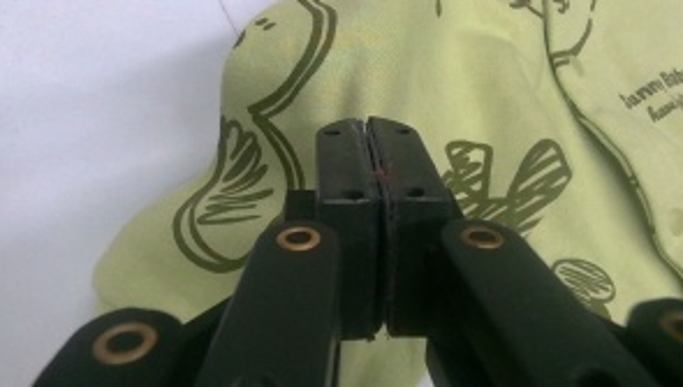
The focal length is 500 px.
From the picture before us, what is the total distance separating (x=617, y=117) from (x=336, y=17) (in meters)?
0.109

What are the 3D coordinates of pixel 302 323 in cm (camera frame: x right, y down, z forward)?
(-0.5, 1.6, 6.2)

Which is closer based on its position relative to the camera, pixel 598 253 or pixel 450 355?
pixel 450 355

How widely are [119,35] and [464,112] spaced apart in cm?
11.2

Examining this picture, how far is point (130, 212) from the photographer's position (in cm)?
14.4

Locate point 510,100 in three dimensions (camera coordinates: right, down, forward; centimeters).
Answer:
(5.4, -3.0, 16.2)

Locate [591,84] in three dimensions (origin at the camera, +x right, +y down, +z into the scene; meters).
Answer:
(0.091, -0.040, 0.184)

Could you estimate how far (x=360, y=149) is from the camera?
0.105m

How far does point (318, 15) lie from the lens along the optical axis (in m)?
0.136

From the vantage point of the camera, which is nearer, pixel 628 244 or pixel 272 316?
pixel 272 316

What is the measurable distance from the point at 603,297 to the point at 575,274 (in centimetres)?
1.2

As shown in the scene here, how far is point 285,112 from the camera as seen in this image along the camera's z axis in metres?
0.136

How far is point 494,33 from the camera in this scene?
0.171 m

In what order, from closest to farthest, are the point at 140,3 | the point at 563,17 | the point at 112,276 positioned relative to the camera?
the point at 112,276 < the point at 140,3 < the point at 563,17

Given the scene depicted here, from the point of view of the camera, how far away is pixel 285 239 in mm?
79

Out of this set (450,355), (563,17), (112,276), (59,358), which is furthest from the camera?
(563,17)

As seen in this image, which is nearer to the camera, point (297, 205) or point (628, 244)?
point (297, 205)

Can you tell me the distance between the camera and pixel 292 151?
13.9cm

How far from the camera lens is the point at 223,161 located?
0.145 m

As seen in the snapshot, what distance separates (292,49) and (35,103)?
0.260 feet

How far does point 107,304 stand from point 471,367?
0.329 ft

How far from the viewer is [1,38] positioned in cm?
14.9
